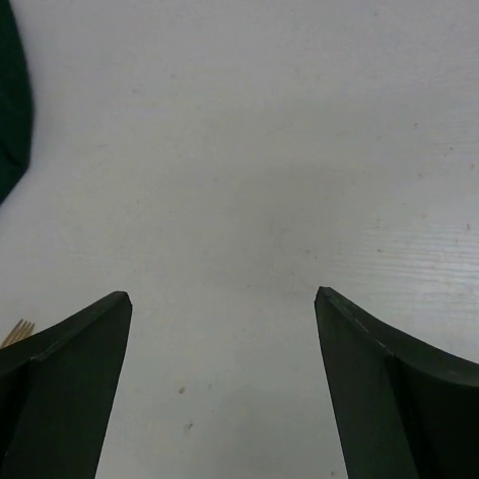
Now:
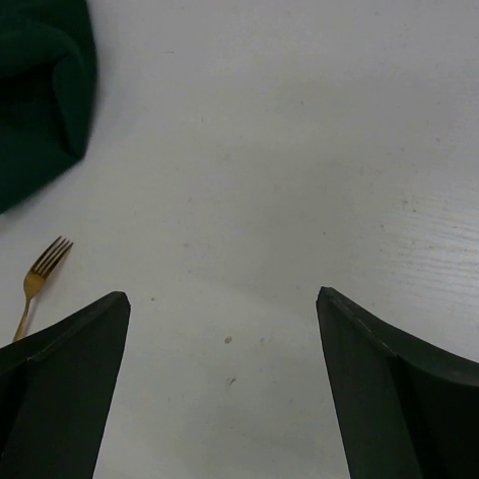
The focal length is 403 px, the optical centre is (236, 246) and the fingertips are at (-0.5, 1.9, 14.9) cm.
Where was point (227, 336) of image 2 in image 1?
[181, 386]
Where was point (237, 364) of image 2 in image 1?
[192, 410]
